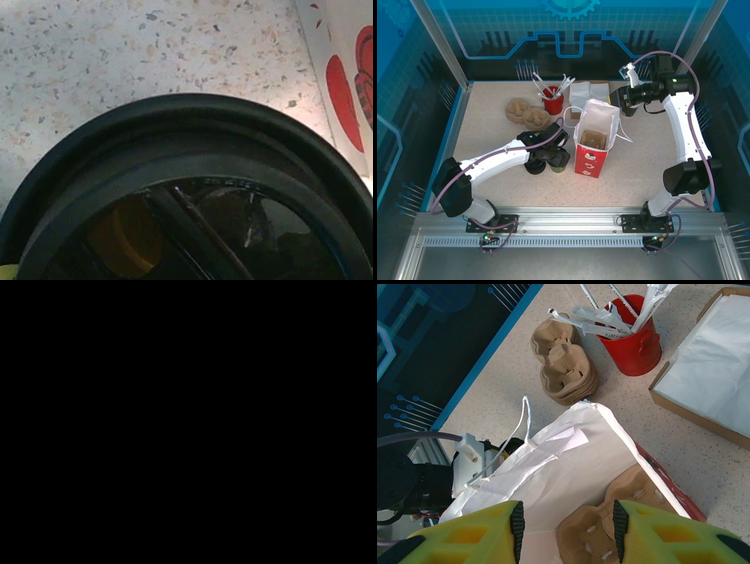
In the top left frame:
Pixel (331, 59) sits 7.3 inches from the camera.
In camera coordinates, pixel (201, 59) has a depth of 7.9 inches.
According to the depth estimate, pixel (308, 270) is 3.3 inches from the camera.
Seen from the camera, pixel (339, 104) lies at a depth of 7.2 inches.
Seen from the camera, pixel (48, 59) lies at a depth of 7.9 inches.
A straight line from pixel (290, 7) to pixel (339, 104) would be 2.0 inches long.
